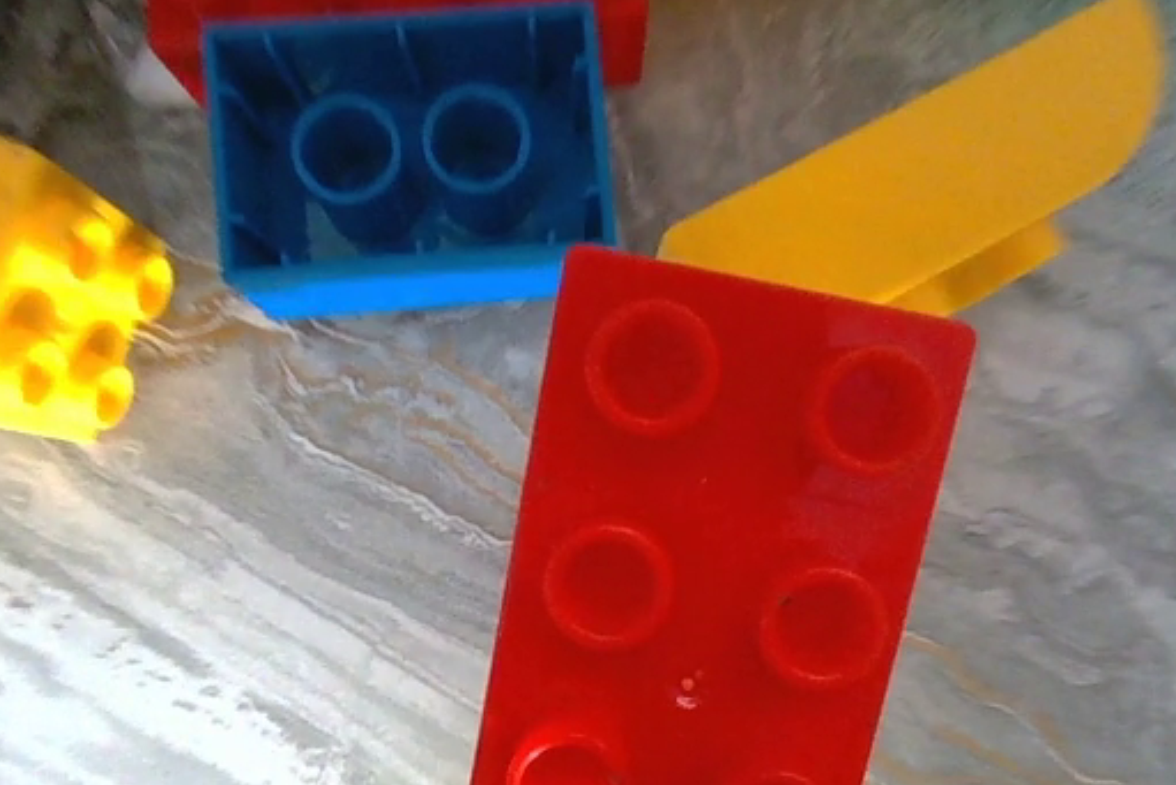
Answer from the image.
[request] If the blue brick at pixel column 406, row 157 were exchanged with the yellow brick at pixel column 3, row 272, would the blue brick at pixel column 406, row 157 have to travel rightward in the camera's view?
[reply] no
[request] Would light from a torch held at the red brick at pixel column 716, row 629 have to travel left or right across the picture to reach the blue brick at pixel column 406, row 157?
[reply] left
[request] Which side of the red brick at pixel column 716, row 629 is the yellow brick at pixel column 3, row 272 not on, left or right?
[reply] right
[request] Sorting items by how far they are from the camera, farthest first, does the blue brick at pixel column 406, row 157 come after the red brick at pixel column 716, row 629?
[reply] no
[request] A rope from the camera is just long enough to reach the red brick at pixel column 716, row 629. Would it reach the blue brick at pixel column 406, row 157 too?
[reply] no
